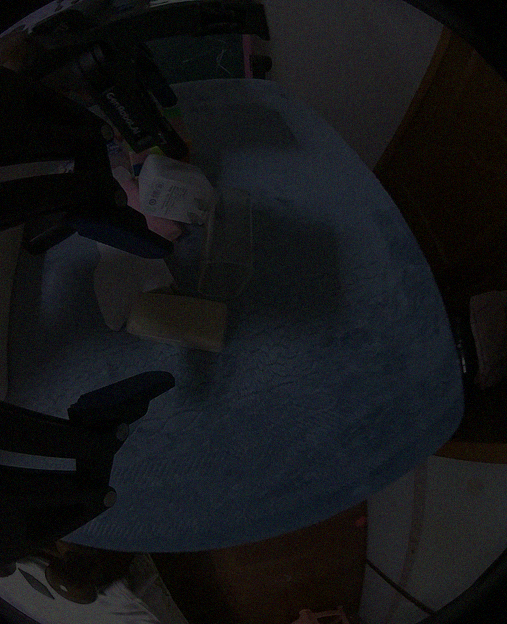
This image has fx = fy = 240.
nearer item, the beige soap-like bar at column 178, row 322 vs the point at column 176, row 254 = The beige soap-like bar at column 178, row 322
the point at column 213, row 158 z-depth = 20.5 centimetres
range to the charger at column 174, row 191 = 13.9 centimetres
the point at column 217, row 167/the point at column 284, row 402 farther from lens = The point at column 217, row 167
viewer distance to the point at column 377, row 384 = 14.4 centimetres
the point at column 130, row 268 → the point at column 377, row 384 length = 18.8 centimetres
